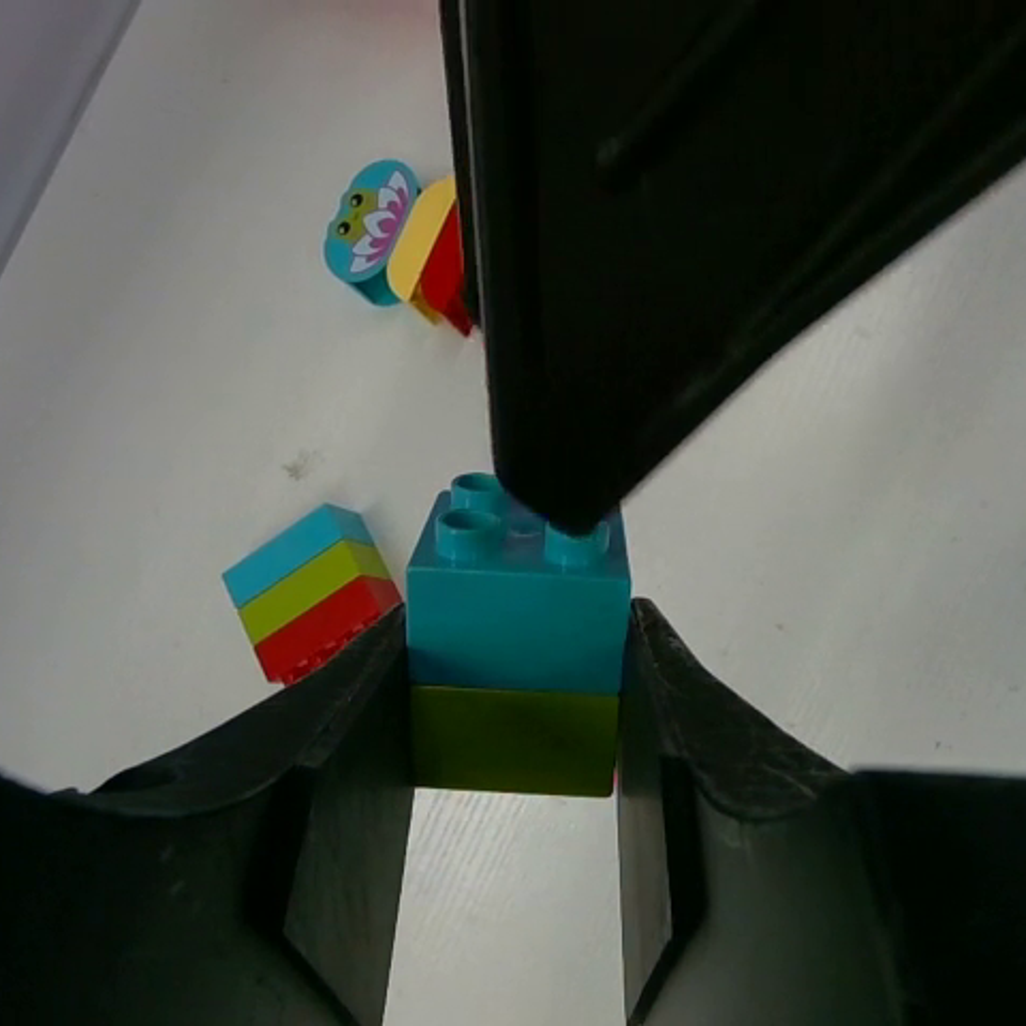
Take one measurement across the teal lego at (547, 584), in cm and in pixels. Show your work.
Actual size ≈ 3.1 cm
Endpoints: (406, 576), (628, 590)
Size in pixels = √((628 − 406)² + (590 − 576)²) = 222 px
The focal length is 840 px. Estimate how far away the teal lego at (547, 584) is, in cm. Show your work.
Distance from the camera = focal length × actual size ÷ size in pixels = 840 × 3.1 ÷ 222 = 11.7 cm
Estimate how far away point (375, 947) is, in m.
0.113
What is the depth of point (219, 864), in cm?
5.9
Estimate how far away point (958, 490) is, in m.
0.332
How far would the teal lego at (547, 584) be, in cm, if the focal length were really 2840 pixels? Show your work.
Distance from the camera = focal length × actual size ÷ size in pixels = 2840 × 3.1 ÷ 222 = 39.7 cm
